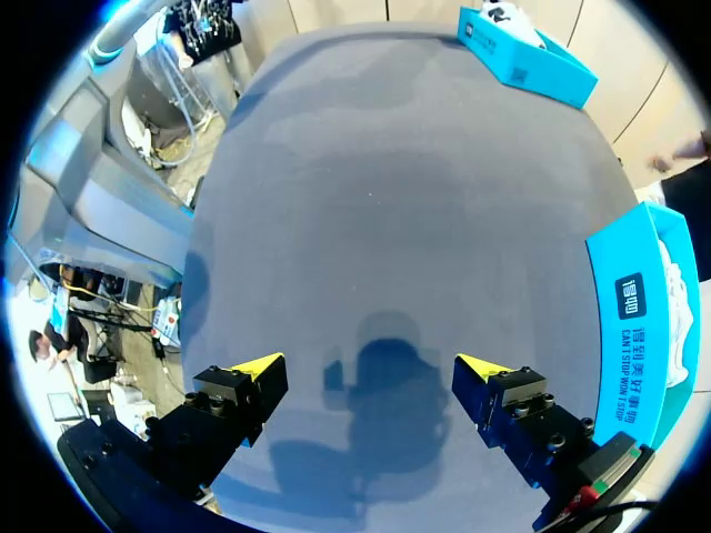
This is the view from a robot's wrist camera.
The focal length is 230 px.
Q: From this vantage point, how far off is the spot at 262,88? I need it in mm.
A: Estimated at 402 millimetres.
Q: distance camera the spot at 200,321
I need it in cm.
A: I'd estimate 26.8 centimetres.
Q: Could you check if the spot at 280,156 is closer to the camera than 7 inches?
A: no
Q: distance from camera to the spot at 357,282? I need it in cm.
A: Approximately 26.4 centimetres.
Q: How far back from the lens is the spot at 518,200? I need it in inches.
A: 10.7 inches.
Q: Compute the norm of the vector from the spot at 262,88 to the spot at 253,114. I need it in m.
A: ~0.132 metres
